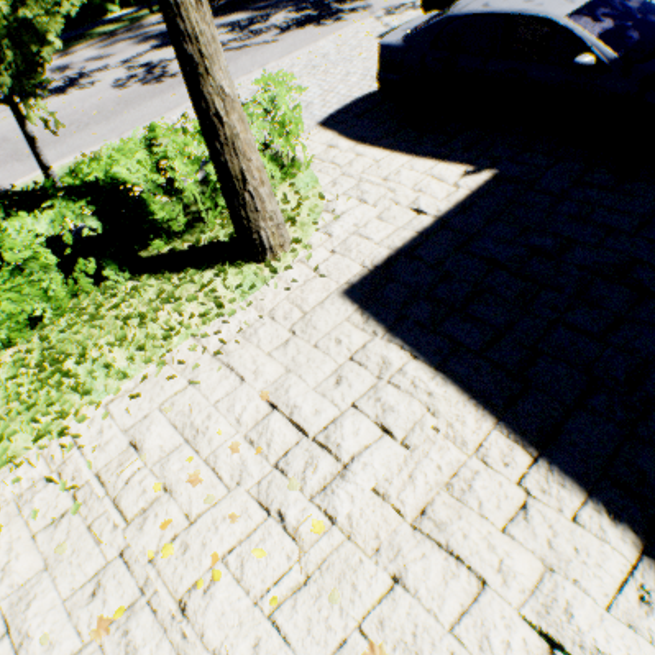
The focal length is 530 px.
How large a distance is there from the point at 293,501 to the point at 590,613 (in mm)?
1938

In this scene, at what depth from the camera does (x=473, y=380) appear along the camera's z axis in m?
4.69

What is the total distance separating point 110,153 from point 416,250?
3966 millimetres

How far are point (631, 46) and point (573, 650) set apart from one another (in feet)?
20.4

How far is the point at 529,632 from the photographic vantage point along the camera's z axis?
337 centimetres

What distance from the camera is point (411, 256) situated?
597 centimetres

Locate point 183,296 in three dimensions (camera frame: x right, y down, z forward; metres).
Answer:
(-1.72, -0.38, 6.02)

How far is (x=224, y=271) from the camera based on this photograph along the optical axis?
20.4 ft

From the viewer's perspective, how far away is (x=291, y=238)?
655 centimetres

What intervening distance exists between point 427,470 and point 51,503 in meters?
3.07

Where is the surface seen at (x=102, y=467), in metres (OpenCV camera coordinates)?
(-1.96, 1.20, 4.48)

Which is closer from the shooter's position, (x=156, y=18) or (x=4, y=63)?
(x=4, y=63)

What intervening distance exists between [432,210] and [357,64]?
572cm

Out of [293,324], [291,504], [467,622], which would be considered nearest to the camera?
[467,622]

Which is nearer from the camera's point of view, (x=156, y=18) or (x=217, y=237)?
(x=217, y=237)

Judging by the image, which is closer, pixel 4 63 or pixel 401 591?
pixel 401 591

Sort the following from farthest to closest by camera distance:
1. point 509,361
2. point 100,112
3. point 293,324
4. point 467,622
point 100,112 > point 293,324 > point 509,361 > point 467,622

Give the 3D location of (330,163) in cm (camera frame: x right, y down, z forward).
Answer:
(3, -250, 782)

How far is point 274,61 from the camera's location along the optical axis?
11707mm

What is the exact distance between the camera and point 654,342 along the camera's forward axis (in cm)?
475

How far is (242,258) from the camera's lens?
6.34 meters

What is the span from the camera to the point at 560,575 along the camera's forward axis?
3.57 metres

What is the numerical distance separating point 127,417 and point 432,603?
297 cm
